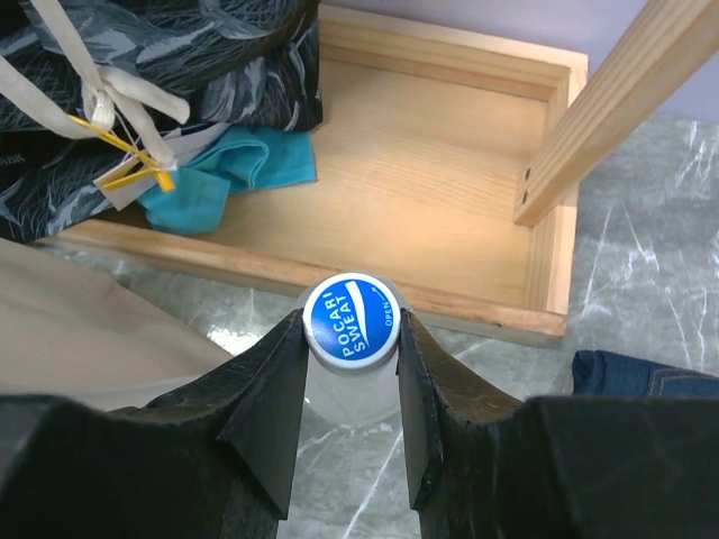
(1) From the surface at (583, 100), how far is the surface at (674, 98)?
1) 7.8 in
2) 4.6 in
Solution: 1)
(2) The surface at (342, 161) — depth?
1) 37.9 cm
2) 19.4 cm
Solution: 1)
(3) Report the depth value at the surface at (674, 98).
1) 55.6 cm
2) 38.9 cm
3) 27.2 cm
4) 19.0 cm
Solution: 2)
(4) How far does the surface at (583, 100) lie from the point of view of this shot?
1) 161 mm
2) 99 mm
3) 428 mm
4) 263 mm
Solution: 4)
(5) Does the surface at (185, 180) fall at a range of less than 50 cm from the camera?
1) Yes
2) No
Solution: 1)
